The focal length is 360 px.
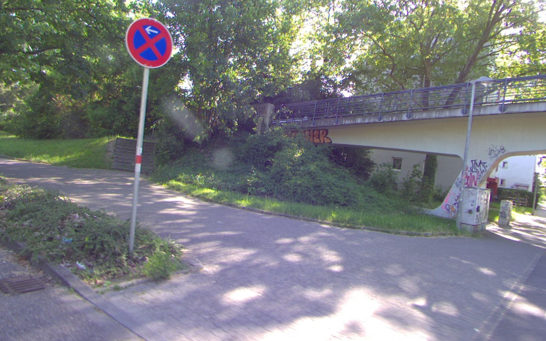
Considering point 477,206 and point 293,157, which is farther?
point 293,157

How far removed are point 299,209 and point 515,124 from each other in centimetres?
1017

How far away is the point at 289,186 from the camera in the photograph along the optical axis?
42.2ft

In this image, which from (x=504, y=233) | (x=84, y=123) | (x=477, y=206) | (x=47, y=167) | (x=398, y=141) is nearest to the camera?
(x=477, y=206)

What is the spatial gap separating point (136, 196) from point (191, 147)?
8.35 meters

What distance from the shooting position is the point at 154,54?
4526 millimetres

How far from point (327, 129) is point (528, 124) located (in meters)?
8.50

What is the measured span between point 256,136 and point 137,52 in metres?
12.5

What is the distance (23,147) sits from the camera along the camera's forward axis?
714 inches

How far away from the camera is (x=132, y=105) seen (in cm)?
2166

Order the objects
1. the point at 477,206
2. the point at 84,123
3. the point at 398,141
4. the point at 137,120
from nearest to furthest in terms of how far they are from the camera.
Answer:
the point at 477,206, the point at 398,141, the point at 137,120, the point at 84,123

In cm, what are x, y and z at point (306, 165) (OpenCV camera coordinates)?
(146, -22, 1575)

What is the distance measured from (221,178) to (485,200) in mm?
9216

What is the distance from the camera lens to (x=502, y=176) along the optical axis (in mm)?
58466

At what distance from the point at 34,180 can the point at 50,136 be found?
52.8 ft

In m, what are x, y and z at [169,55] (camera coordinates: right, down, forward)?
(-1.34, -1.43, 4.61)

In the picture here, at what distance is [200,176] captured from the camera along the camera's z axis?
48.6 ft

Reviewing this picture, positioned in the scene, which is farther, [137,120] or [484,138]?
[137,120]

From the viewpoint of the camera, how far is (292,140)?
54.1 ft

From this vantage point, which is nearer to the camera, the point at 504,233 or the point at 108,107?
the point at 504,233

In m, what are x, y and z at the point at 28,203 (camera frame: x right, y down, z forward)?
(-4.47, 0.57, 6.49)

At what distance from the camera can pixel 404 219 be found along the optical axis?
37.5 ft

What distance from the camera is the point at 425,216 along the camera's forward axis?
13.6 m
